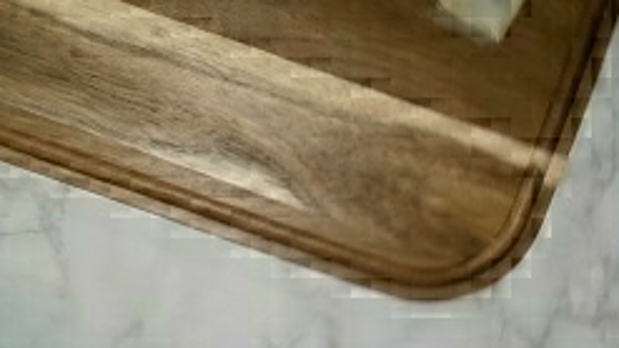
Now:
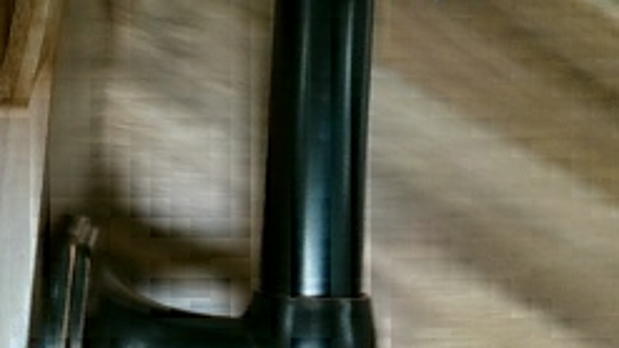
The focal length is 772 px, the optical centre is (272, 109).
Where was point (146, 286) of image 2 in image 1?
out of view
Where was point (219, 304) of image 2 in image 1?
out of view
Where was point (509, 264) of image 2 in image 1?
out of view
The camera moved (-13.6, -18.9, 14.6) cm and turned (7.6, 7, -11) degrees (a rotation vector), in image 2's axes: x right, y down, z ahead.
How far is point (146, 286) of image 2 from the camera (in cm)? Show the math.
Same point in image 1: out of view, so can't triangulate
Estimated depth: about 21.6 cm
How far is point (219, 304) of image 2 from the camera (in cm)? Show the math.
Same point in image 1: out of view, so can't triangulate
Estimated depth: about 21.8 cm
